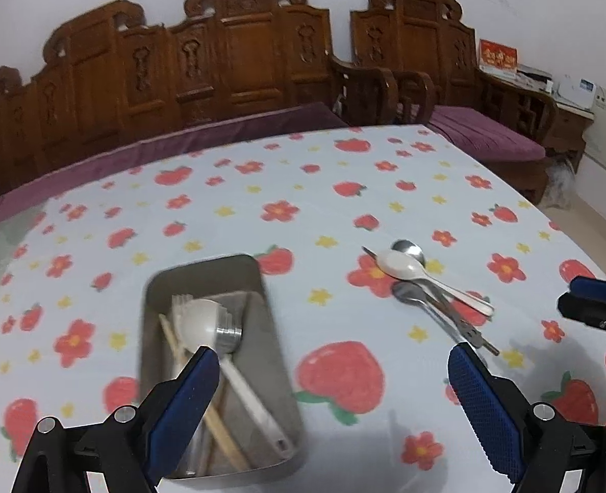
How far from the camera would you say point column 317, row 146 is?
0.651m

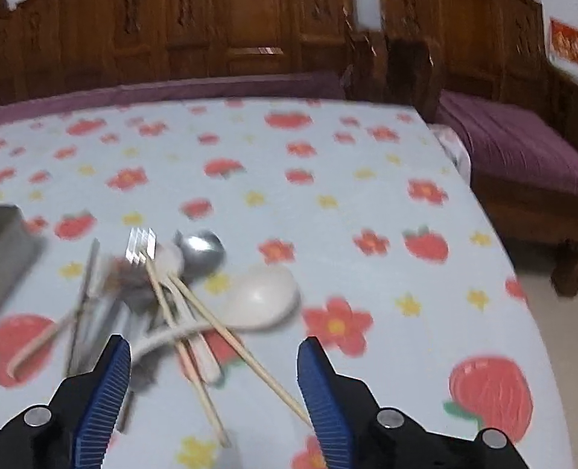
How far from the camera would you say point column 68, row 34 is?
1.167m

